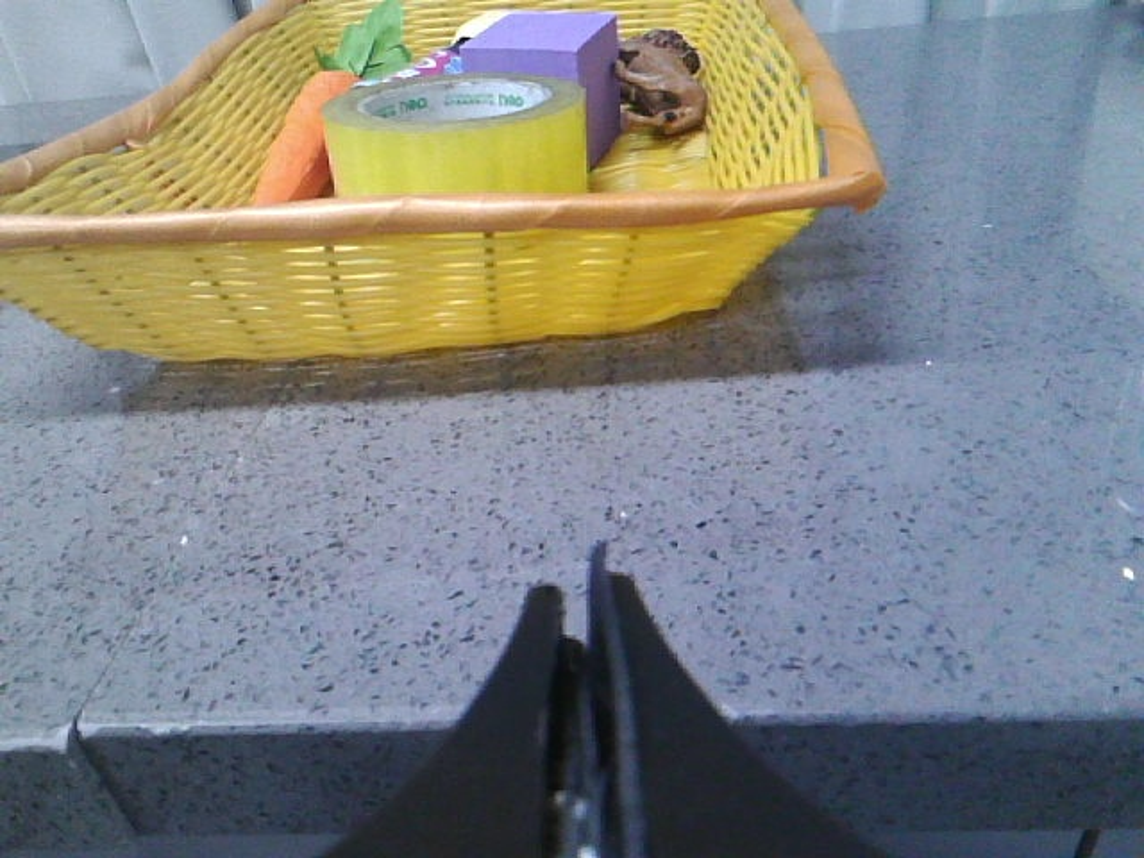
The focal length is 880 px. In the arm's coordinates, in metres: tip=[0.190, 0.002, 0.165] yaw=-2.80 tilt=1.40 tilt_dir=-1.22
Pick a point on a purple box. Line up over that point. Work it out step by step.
Purple box: pixel (546, 58)
Where the gripper would land: below the picture
Gap right in the picture ≈ -0.009 m
Gap up in the picture ≈ 0.351 m
Picture right, in the arm's axes = (cos(yaw), sin(yaw)) = (cos(-2.80), sin(-2.80)) = (-0.942, -0.335)
Picture up, in the arm's axes = (-sin(yaw), cos(yaw)) = (0.335, -0.942)
Move = gap right × picture right + gap up × picture up = -0.009 × (-0.942, -0.335) + 0.351 × (0.335, -0.942) = (0.126, -0.328) m
New position = tip + move = (0.190, 0.002) + (0.126, -0.328) = (0.316, -0.326) m
Length of the move = √(0.126² + (-0.328)²) = 0.351 m
Lined up already (within 0.02 m)? 0.351 ≥ 0.02, so no
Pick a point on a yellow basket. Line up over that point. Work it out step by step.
Yellow basket: pixel (447, 269)
Where the gripper would land: below the picture
Gap right in the picture ≈ -0.040 m
Gap up in the picture ≈ 0.169 m
Picture right, in the arm's axes = (cos(yaw), sin(yaw)) = (cos(-2.80), sin(-2.80)) = (-0.942, -0.335)
Picture up, in the arm's axes = (-sin(yaw), cos(yaw)) = (0.335, -0.942)
Move = gap right × picture right + gap up × picture up = -0.040 × (-0.942, -0.335) + 0.169 × (0.335, -0.942) = (0.094, -0.146) m
New position = tip + move = (0.190, 0.002) + (0.094, -0.146) = (0.284, -0.144) m
Length of the move = √(0.094² + (-0.146)²) = 0.174 m
Lined up already (within 0.02 m)? 0.174 ≥ 0.02, so no
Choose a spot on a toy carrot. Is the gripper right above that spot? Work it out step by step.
Toy carrot: pixel (301, 129)
Where the gripper would land: below the picture
Gap right in the picture ≈ -0.133 m
Gap up in the picture ≈ 0.360 m
Picture right, in the arm's axes = (cos(yaw), sin(yaw)) = (cos(-2.80), sin(-2.80)) = (-0.942, -0.335)
Picture up, in the arm's axes = (-sin(yaw), cos(yaw)) = (0.335, -0.942)
Move = gap right × picture right + gap up × picture up = -0.133 × (-0.942, -0.335) + 0.360 × (0.335, -0.942) = (0.246, -0.295) m
New position = tip + move = (0.190, 0.002) + (0.246, -0.295) = (0.436, -0.293) m
Length of the move = √(0.246² + (-0.295)²) = 0.384 m
Lined up (within 0.02 m)? 0.384 ≥ 0.02, so no
